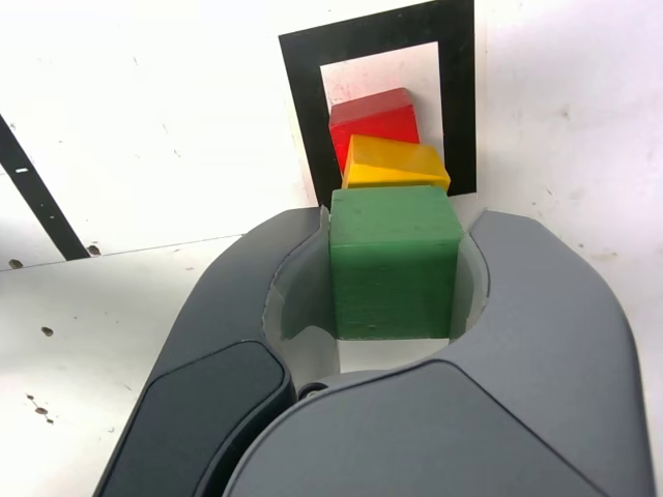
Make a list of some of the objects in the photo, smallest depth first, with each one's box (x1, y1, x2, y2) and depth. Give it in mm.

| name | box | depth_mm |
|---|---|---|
| yellow block | [343, 135, 451, 192] | 162 |
| red block | [329, 88, 420, 173] | 184 |

